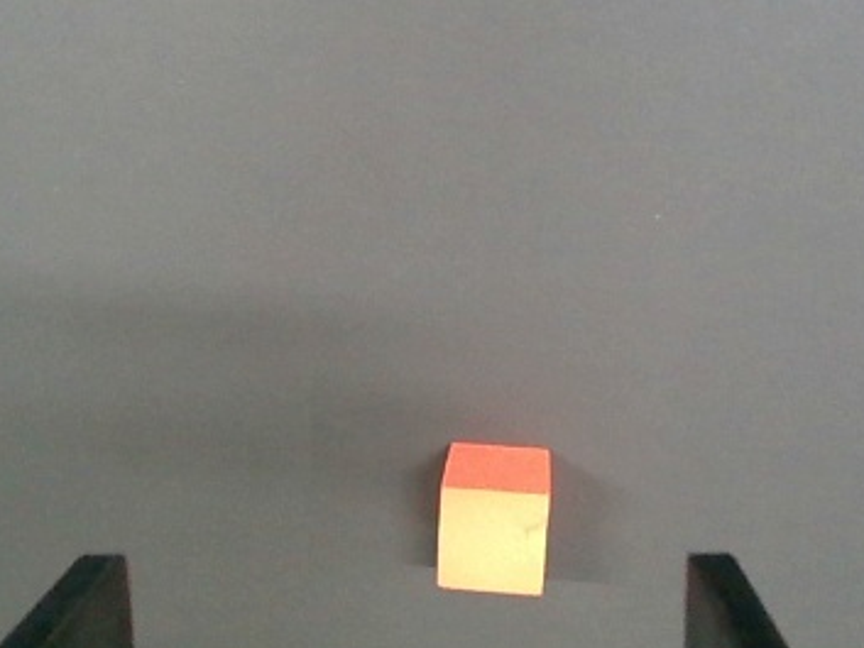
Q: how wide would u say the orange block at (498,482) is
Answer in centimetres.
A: 5.8 centimetres
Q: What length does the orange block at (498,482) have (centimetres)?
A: 8.2 centimetres
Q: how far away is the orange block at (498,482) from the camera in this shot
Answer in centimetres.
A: 53.2 centimetres
